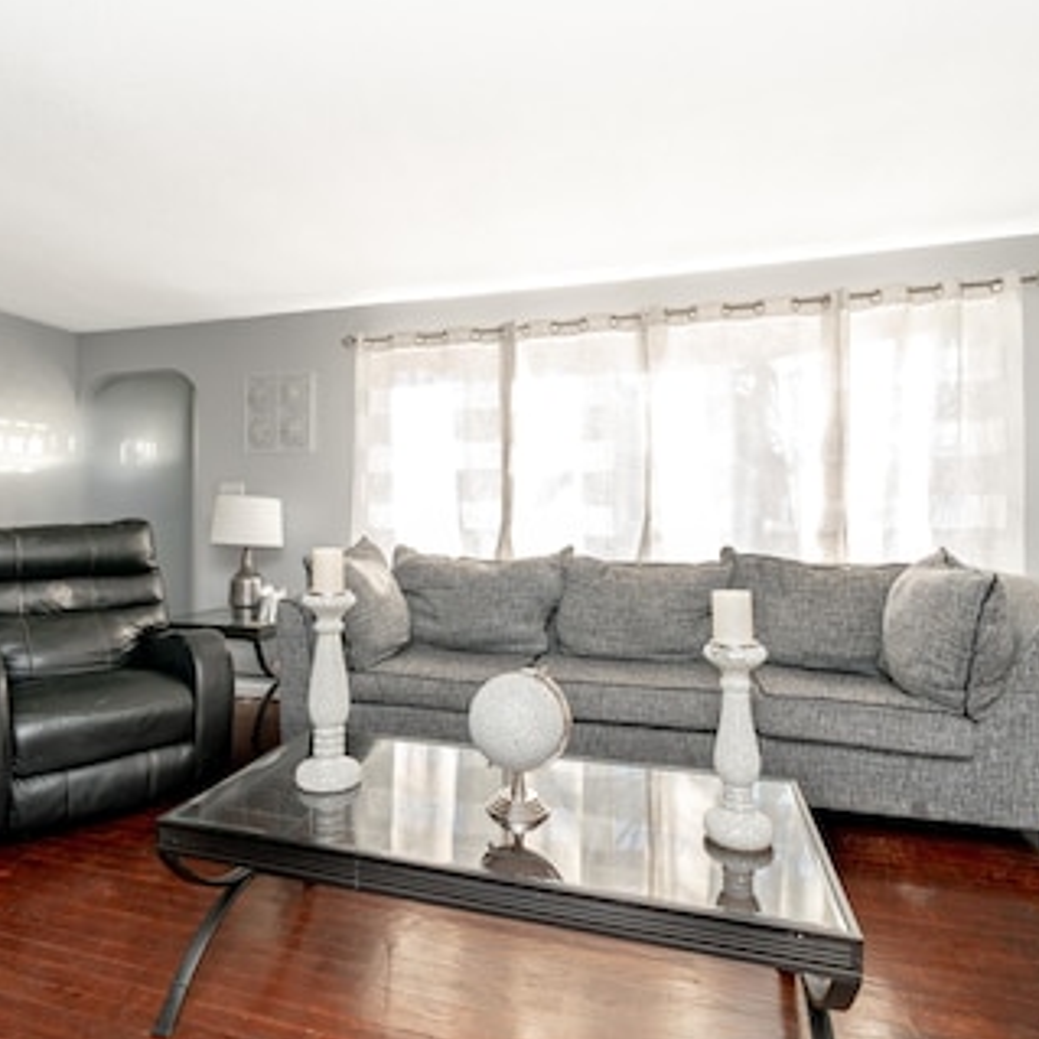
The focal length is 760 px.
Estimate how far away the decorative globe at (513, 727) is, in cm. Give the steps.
Opposite edges: (519, 668), (519, 775)
Real size ≈ 23.3 cm
Apparent size = 775 − 668 = 107 px
Distance = focal length × real size ÷ apparent size = 760 × 23.3 ÷ 107 = 165.5 cm
